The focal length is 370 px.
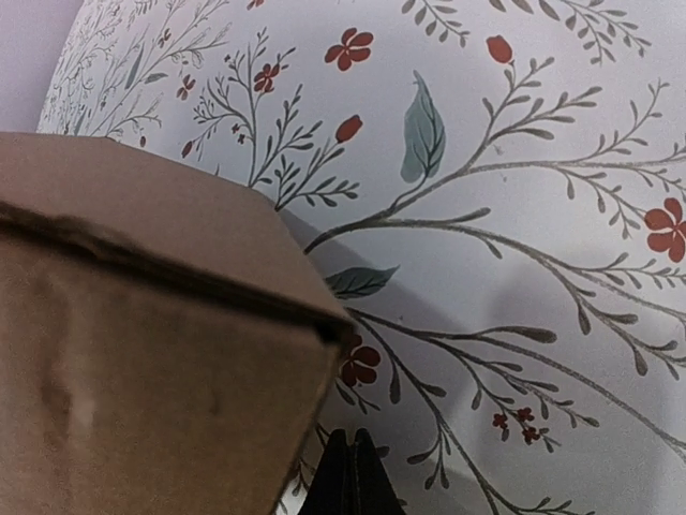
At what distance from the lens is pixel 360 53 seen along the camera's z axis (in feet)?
0.338

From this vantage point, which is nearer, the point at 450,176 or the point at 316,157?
the point at 450,176

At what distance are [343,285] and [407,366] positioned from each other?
0.093 ft

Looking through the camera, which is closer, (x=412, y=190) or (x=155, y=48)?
(x=412, y=190)

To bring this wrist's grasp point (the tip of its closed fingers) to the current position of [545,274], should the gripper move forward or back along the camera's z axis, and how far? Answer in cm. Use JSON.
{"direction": "back", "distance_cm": 1.9}

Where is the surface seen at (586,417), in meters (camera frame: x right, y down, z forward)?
(0.056, 0.038, 0.066)

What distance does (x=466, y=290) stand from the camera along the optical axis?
84 mm

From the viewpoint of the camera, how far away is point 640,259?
63 mm

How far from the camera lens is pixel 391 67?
0.097m

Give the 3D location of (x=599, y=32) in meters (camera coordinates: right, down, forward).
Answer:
(0.066, -0.058, 0.066)

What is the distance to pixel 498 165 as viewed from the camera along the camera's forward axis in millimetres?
81

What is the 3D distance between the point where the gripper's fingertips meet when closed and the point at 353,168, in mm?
78

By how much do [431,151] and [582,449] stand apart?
0.084 meters

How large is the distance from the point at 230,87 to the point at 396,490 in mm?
156

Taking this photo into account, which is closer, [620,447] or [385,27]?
[620,447]

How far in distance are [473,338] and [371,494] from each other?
4.3 cm

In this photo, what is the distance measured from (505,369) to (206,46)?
0.590 ft

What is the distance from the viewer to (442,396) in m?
0.085

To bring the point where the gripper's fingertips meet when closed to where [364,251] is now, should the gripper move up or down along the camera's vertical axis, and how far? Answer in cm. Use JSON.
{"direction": "up", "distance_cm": 5.4}

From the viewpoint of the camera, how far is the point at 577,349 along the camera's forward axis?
69mm

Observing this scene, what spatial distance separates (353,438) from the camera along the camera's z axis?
0.092m

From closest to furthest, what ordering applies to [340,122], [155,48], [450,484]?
[450,484]
[340,122]
[155,48]

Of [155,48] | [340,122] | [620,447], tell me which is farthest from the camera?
[155,48]

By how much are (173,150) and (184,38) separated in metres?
0.071

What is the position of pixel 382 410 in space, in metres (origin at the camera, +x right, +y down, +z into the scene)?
(0.010, 0.042, 0.093)

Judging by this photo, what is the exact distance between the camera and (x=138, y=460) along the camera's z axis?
49 millimetres

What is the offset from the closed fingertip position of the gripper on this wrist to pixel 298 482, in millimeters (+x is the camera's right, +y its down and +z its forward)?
(-17, 24, 14)
